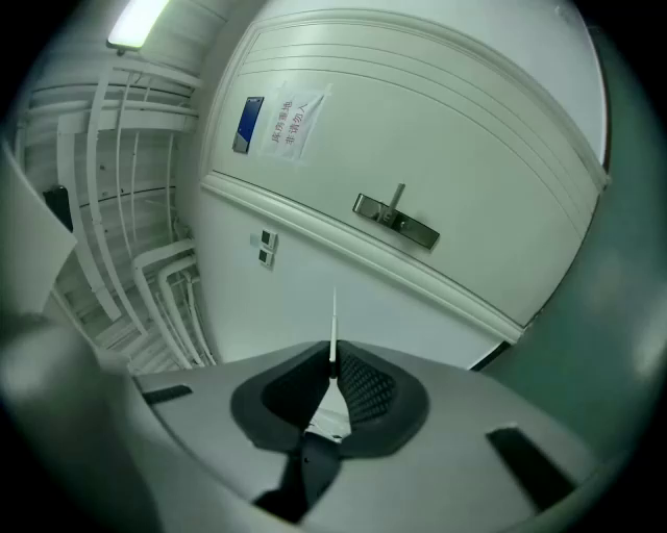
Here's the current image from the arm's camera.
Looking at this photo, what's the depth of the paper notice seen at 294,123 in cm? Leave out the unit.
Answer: 50.6
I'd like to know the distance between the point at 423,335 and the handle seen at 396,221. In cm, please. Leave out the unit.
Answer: 58.7
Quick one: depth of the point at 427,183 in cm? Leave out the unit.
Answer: 47.0
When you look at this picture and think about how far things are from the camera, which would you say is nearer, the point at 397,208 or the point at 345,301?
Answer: point at 397,208
